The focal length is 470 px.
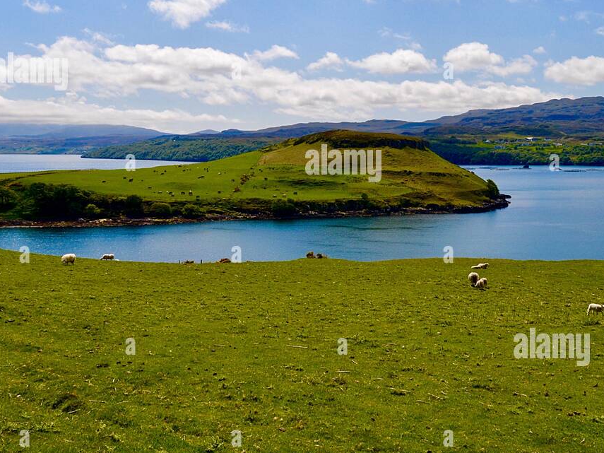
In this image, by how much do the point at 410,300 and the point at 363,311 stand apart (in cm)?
478

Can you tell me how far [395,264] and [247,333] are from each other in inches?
1058

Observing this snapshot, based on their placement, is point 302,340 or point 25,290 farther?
point 25,290

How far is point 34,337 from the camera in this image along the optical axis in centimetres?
2443

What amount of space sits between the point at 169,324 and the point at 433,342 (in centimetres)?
1494

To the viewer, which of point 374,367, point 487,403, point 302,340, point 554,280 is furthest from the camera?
point 554,280

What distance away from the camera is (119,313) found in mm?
30095

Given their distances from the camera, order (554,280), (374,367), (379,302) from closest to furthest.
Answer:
(374,367) < (379,302) < (554,280)

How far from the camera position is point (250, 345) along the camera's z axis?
979 inches

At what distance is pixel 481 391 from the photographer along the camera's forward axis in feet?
62.3

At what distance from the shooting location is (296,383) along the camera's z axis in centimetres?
1990

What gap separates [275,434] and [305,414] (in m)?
1.92

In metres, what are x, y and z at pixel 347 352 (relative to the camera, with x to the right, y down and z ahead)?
(2.34, 6.30, 24.13)

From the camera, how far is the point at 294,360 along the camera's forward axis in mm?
22666

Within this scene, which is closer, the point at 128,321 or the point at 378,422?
the point at 378,422

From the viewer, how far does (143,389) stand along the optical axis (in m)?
19.2

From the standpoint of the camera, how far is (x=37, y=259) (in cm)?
5029

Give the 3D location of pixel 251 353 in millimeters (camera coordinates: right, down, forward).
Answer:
(-2336, 6121, 23645)

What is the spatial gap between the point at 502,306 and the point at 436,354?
1194cm

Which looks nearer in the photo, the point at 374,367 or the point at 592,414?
the point at 592,414

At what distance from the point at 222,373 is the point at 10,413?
293 inches

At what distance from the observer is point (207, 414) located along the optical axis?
1703 centimetres

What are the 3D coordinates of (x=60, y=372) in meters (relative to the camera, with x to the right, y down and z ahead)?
(-9.57, 5.78, 20.31)
